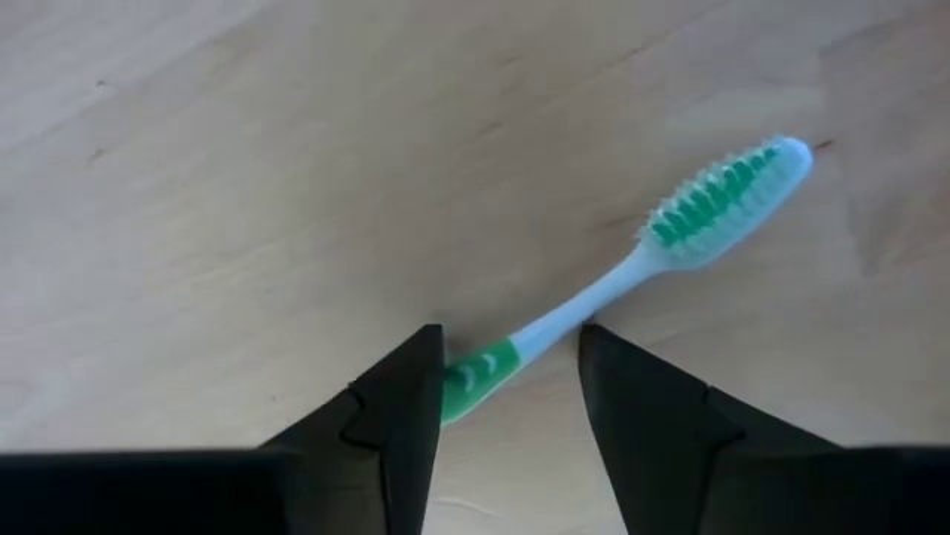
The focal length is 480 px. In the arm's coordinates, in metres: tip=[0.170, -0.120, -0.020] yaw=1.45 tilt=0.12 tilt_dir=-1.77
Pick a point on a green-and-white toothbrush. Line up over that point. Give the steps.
Green-and-white toothbrush: pixel (720, 205)
Where the gripper would land: (519, 345)
Gap right in the picture ≈ 0.033 m
Gap up in the picture ≈ 0.036 m
Picture right, in the arm's axes = (cos(yaw), sin(yaw)) = (cos(1.45), sin(1.45)) = (0.121, 0.993)
Picture up, in the arm's axes = (-sin(yaw), cos(yaw)) = (-0.993, 0.121)
Move = gap right × picture right + gap up × picture up = 0.033 × (0.121, 0.993) + 0.036 × (-0.993, 0.121) = (-0.032, 0.037) m
Goal = tip + move = (0.170, -0.120) + (-0.032, 0.037) = (0.138, -0.083) m
Length of the move = √((-0.032)² + 0.037²) = 0.049 m
Lined up before moving (within 0.02 m)? 0.049 ≥ 0.02, so no
